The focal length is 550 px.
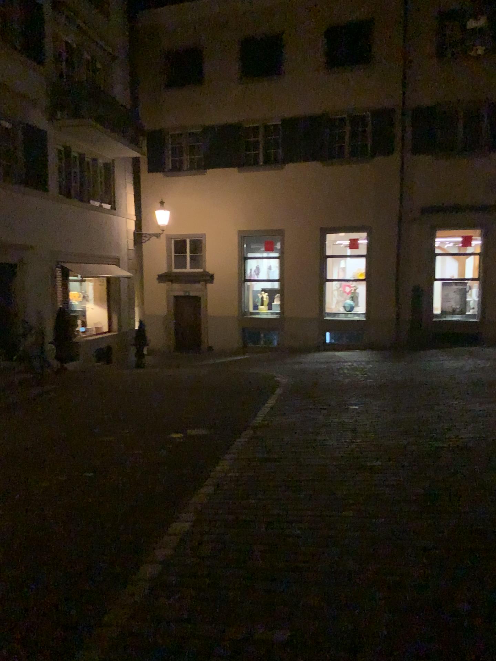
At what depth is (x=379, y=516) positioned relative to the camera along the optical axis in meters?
3.88

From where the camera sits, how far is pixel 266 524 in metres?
3.84

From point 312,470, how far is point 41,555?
2.45 meters

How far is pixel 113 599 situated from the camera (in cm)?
287

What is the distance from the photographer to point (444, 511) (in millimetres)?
3908

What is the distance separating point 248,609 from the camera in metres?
2.78

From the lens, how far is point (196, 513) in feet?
13.4

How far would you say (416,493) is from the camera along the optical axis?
426 centimetres

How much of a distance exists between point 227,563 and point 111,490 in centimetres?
160

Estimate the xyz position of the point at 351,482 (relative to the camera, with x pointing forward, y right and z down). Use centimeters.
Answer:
(460, 88, 134)

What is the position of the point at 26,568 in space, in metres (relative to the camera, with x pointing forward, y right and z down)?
(3.23, -1.30, 1.44)

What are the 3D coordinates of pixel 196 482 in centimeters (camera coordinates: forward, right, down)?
(477, -44, 139)

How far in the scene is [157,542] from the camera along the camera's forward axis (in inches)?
142

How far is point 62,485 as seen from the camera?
459 centimetres
